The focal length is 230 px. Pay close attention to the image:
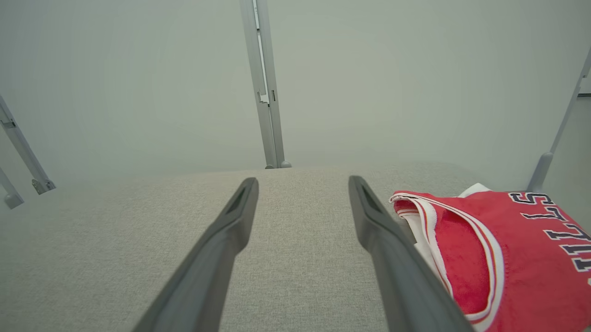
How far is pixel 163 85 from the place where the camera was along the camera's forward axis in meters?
0.74

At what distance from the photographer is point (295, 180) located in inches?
18.37

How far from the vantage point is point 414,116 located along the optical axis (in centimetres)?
74.9

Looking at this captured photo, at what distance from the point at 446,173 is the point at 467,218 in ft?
0.88

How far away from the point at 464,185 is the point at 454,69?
17.63 inches

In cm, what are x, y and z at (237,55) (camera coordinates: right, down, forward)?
(-17.7, -33.6, 69.6)

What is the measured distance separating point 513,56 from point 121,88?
4.097 ft

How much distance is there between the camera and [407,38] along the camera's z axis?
2.136 ft

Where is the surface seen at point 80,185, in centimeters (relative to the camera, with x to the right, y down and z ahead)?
(-54.0, 5.3, 55.3)

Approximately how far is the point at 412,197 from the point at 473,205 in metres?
0.07

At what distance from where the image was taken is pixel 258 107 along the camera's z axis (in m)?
0.77

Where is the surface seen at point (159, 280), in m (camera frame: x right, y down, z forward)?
(-0.167, 0.143, 0.275)

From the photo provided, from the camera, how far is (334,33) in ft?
2.16

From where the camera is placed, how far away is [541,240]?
0.21 m

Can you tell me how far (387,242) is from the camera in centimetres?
7.4

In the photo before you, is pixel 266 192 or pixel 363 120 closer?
pixel 266 192

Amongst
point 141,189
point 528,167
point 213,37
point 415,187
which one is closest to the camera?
point 415,187

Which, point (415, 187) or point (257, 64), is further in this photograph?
point (257, 64)

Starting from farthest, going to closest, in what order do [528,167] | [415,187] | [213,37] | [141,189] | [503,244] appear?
[528,167]
[213,37]
[141,189]
[415,187]
[503,244]

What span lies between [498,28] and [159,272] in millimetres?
981

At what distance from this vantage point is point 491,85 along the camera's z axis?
27.10 inches

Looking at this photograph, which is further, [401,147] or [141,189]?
[401,147]

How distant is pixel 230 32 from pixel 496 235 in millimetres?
756
